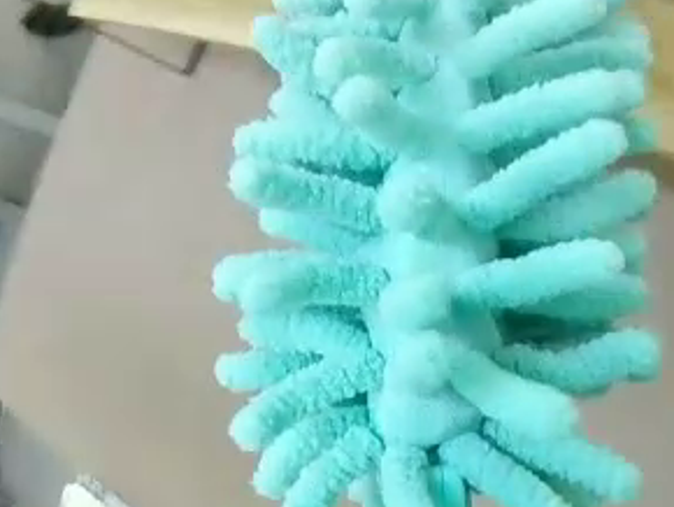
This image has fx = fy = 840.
How much extra distance from the camera does point (624,436) have compared with point (558,101)? I need it in centimetres. Answer in JSON.
Answer:
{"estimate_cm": 41.2}
How much extra distance from the camera does point (124,319) have compared with point (138,19)? I need it in centimetres. Answer in JSON.
Answer:
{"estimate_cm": 17.0}
How much extra distance from the camera does point (42,194) have compared with point (152,322)? I need it in centimetres. Answer in JSON.
Answer:
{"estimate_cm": 15.5}
depth from camera for point (242,63)
I need it in centimetres. Answer in JSON.
Answer:
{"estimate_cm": 80.9}
